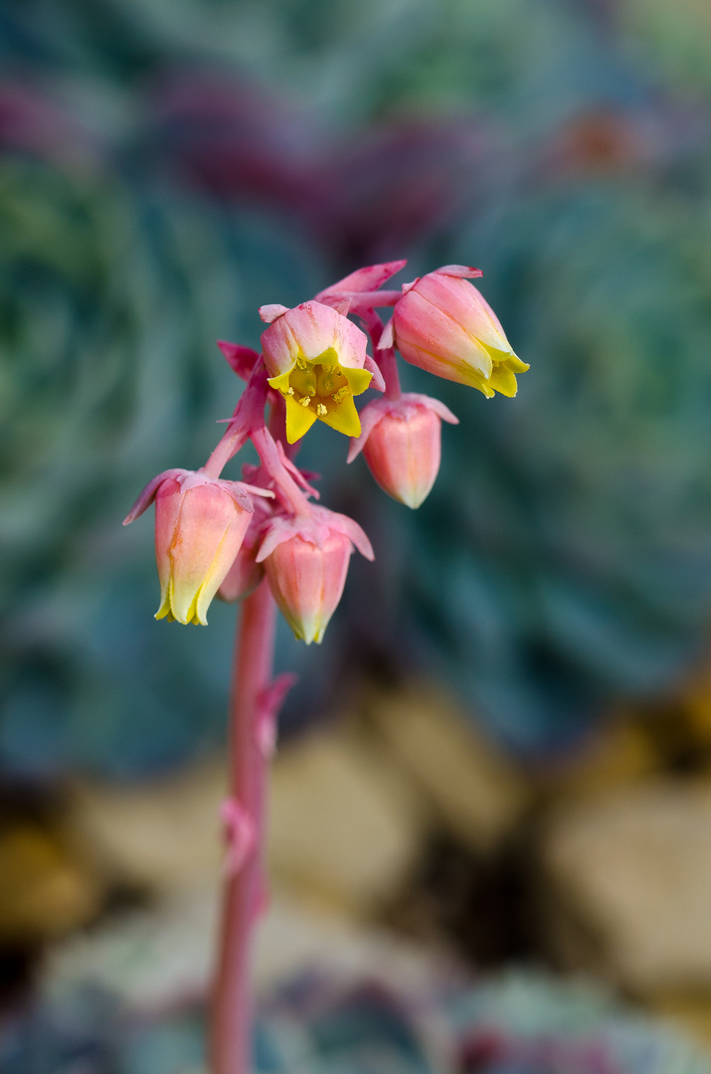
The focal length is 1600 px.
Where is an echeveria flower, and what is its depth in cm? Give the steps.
Location: (316, 366)
Opposite edges: (296, 306), (339, 432)
Span in the image = sqrt((339 - 296)^2 + (432 - 306)^2) = 133 px
True span ≈ 1.1 cm
Distance from the camera = focal length * true span / span in the image = 1600 * 1.1 / 133 = 13.2 cm
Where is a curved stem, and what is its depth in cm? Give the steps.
Location: (241, 421)
Opposite edges: (212, 477), (266, 370)
Span in the image = sqrt((266 - 212)^2 + (477 - 370)^2) = 120 px
True span ≈ 1.1 cm
Distance from the camera = focal length * true span / span in the image = 1600 * 1.1 / 120 = 14.7 cm
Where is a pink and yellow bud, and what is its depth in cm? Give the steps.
Location: (193, 538)
Opposite edges: (185, 622), (201, 473)
Span in the image = sqrt((201 - 185)^2 + (622 - 473)^2) = 150 px
True span ≈ 1.3 cm
Distance from the camera = focal length * true span / span in the image = 1600 * 1.3 / 150 = 13.9 cm
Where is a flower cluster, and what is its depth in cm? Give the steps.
Location: (290, 406)
Opposite edges: (168, 619), (467, 268)
Span in the image = sqrt((467 - 168)^2 + (619 - 268)^2) = 461 px
True span ≈ 4.1 cm
Distance from the camera = focal length * true span / span in the image = 1600 * 4.1 / 461 = 14.2 cm
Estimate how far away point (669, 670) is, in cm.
36.0
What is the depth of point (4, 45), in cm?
36.0
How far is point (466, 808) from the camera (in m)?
0.368
